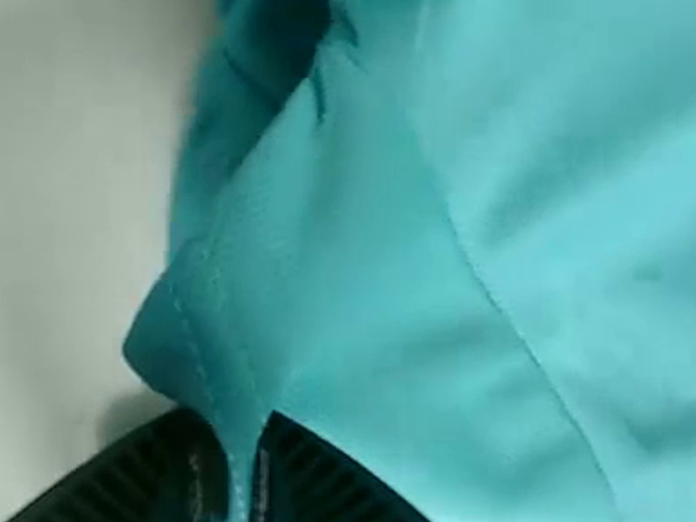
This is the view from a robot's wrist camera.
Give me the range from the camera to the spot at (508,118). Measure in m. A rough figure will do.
The camera is 0.16 m from the spot at (508,118).
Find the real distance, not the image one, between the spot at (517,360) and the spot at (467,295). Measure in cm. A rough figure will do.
I get 2 cm.
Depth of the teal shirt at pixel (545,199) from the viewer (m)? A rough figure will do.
The teal shirt at pixel (545,199) sits about 0.17 m away.
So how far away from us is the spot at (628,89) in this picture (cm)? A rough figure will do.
Somewhere near 17 cm.
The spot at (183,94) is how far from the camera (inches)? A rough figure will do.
The depth is 7 in.
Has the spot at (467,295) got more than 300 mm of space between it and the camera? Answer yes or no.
no
